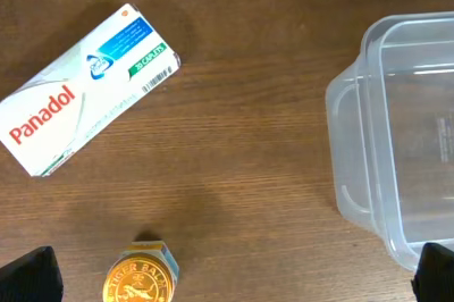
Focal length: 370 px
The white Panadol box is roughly 2 inches across.
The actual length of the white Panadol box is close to 5 inches.
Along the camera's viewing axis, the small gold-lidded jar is 8 inches out.
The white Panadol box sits 9 inches from the camera.
